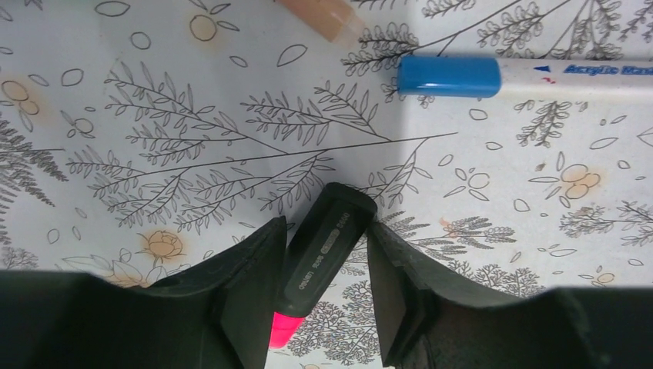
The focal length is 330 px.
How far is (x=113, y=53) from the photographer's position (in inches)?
4.40

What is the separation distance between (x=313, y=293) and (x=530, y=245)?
4.07 inches

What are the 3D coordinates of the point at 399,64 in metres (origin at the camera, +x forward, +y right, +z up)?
(0.106, 0.023, 0.040)

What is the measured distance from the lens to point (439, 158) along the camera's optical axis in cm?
12.9

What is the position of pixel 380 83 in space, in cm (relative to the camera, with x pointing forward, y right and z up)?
(11.4, 1.8, 3.6)

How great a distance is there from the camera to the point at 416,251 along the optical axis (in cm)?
10.3

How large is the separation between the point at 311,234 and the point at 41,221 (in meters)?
0.133

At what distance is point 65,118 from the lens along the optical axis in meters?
0.127

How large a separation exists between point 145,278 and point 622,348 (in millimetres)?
198

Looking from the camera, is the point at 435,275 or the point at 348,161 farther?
the point at 348,161

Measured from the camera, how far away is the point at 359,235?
14.4 cm

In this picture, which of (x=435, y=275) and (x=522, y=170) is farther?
(x=522, y=170)

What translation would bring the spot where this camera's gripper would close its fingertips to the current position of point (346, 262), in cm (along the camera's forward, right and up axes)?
(1.5, 1.2, -1.8)

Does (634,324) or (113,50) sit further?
(113,50)

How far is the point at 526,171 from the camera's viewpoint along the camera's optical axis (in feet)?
0.429

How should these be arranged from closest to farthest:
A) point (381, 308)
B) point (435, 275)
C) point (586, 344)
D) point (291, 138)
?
point (586, 344) → point (435, 275) → point (381, 308) → point (291, 138)

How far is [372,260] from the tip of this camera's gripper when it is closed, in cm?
3.1

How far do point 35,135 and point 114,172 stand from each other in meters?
0.032

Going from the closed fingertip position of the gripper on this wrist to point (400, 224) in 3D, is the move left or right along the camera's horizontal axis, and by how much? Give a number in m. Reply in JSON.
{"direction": "right", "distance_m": 0.035}

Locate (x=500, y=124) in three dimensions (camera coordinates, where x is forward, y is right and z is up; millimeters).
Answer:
(120, 63, 23)

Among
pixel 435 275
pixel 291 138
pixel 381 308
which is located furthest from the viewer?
pixel 291 138

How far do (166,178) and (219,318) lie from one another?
0.311 feet

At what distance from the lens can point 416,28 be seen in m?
0.104

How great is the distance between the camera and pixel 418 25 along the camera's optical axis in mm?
103

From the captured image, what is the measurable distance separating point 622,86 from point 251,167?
0.129m

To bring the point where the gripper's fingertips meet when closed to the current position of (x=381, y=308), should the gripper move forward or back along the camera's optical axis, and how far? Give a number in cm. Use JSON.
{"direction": "back", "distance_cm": 4.2}

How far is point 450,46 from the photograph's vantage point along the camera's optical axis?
0.348 feet
